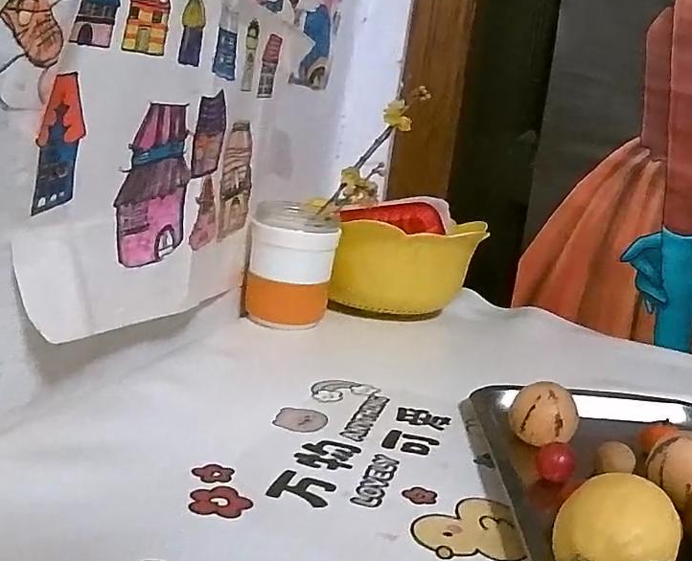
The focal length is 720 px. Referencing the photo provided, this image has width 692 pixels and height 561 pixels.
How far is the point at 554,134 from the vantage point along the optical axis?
1039 millimetres

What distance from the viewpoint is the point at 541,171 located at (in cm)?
105.2

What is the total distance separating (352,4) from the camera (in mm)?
830

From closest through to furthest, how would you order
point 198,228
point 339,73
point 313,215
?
1. point 198,228
2. point 313,215
3. point 339,73

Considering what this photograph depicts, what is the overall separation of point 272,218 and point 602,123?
0.614m

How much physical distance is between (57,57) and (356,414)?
0.952 feet

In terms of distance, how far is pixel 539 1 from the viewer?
3.312 ft

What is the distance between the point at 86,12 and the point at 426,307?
47.3 centimetres

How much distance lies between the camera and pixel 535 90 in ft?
3.390

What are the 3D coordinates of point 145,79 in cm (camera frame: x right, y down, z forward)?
(-12.8, -13.1, 43.1)

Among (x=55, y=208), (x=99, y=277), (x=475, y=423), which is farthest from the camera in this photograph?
(x=475, y=423)

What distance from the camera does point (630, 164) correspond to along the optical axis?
1.018m

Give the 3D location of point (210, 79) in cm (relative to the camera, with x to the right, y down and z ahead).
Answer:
(-10.0, -14.9, 50.4)

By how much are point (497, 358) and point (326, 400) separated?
22.7cm

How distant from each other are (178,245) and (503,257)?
687 millimetres

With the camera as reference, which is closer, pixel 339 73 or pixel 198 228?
pixel 198 228

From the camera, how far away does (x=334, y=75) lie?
82.4 cm

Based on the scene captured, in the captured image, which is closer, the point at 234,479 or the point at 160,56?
the point at 234,479

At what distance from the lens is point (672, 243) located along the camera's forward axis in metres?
1.022

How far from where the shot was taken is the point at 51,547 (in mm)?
262

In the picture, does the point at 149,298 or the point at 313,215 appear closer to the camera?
the point at 149,298

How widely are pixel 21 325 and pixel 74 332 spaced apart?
0.110 feet

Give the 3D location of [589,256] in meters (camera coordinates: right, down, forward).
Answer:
(0.374, -0.045, 1.056)
